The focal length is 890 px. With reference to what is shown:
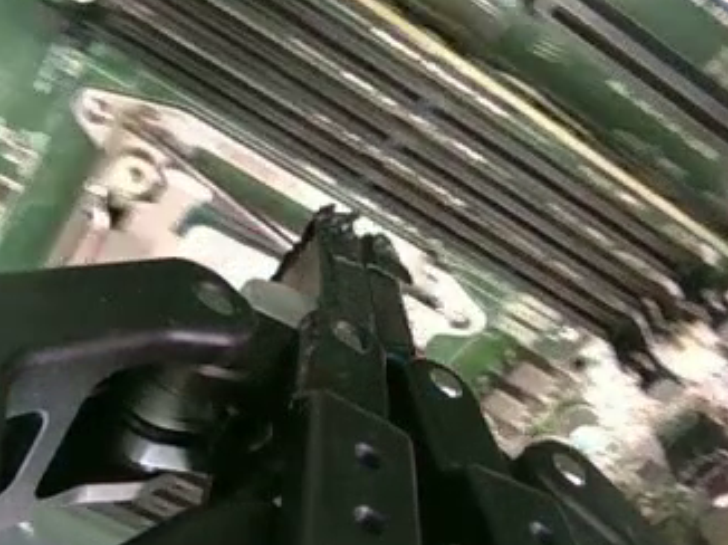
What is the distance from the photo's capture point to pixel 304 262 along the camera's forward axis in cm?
14.8

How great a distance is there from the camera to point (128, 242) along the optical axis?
19.0cm

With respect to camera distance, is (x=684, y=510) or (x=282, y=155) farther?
(x=684, y=510)

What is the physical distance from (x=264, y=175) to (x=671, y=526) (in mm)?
152

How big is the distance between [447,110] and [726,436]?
0.114 m

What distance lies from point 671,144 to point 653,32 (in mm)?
24

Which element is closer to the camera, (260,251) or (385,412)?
(385,412)

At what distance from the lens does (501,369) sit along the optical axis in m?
0.218

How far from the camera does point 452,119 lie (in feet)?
0.593

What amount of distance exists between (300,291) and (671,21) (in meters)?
0.089

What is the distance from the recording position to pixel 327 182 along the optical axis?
189 mm

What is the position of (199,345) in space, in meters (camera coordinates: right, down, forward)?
(-0.019, 0.008, 0.101)

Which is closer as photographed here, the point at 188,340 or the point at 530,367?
the point at 188,340

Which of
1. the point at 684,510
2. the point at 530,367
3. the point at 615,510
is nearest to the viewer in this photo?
the point at 615,510

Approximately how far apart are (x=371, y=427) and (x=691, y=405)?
15.3 cm

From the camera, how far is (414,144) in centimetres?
18.3

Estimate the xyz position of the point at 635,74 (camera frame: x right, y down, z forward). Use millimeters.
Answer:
(50, -36, 171)

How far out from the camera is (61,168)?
0.187 meters

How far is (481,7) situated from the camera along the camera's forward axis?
17.1 centimetres

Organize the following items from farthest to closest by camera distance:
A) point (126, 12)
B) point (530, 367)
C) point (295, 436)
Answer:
1. point (530, 367)
2. point (126, 12)
3. point (295, 436)

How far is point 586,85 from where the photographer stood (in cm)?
17.9

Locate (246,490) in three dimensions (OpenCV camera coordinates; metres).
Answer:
(-0.013, 0.024, 0.098)

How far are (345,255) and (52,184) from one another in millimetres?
80
